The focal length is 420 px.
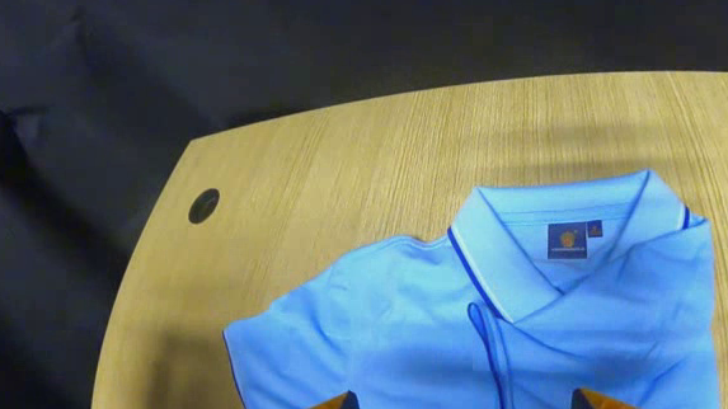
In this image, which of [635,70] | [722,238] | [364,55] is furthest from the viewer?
[364,55]

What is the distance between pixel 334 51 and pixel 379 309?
0.971 feet

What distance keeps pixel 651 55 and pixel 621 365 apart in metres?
0.323

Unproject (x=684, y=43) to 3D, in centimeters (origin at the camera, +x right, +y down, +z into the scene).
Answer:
(28.4, -18.1, 26.4)

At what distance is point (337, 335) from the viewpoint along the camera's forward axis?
304mm

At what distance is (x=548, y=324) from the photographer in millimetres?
226

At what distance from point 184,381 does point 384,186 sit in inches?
12.23

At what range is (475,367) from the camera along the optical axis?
238 mm

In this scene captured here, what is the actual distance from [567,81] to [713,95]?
0.505 feet

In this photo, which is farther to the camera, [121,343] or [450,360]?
[121,343]

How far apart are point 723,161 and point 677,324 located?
170 mm

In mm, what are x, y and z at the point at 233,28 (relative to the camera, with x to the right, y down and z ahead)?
(-153, -216, 395)

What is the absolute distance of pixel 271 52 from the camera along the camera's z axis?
16.68 inches

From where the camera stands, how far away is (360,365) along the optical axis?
0.281 metres

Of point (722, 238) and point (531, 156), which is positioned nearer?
point (722, 238)

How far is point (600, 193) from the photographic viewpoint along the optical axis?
10.45 inches

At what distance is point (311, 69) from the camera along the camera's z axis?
0.444 metres

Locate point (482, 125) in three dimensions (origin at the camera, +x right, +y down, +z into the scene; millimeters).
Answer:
(112, -89, 376)

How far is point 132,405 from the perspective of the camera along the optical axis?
382 millimetres

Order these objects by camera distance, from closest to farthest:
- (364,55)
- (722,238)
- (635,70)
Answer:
(722,238), (635,70), (364,55)

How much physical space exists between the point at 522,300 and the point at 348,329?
135 mm

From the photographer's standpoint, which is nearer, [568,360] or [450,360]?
[568,360]

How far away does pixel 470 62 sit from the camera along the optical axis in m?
0.385
